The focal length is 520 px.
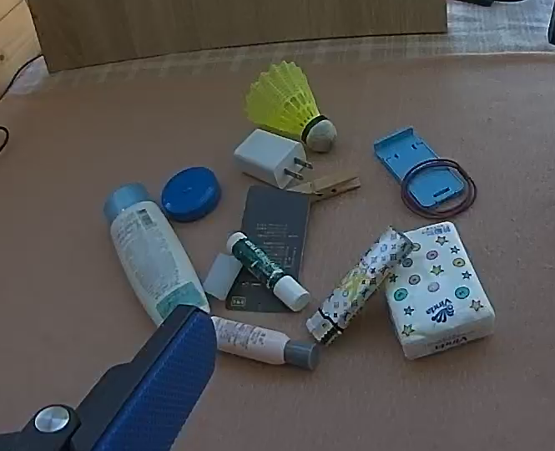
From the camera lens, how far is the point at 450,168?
360mm

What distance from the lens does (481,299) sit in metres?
0.265

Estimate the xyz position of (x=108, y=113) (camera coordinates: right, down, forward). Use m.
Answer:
(-0.196, -0.117, 0.552)

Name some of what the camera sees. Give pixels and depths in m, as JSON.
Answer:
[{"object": "yellow shuttlecock", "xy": [288, 105], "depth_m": 0.409}, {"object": "blue round lid", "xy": [190, 195], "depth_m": 0.407}, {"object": "small pink tube", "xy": [261, 343], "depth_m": 0.301}, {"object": "white lotion bottle", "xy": [153, 255], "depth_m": 0.360}, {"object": "white charger plug", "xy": [269, 157], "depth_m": 0.394}, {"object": "tissue pack", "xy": [438, 289], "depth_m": 0.277}]

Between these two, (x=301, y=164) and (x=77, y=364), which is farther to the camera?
(x=301, y=164)

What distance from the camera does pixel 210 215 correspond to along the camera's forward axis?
0.405 meters

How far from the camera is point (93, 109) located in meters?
0.566

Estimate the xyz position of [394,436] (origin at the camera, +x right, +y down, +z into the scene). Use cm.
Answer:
(5.7, 11.6, 26.0)

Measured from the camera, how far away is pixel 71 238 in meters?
0.435

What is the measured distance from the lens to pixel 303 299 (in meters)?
0.323

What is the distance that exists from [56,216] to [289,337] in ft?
0.889

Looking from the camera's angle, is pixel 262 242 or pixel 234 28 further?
pixel 234 28

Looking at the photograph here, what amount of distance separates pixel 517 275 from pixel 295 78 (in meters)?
0.238

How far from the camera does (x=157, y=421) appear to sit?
9.2 cm

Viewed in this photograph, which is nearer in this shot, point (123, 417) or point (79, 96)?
point (123, 417)

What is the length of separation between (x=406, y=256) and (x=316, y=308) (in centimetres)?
7.1

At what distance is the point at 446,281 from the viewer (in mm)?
278

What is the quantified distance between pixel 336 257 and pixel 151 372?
0.853 ft
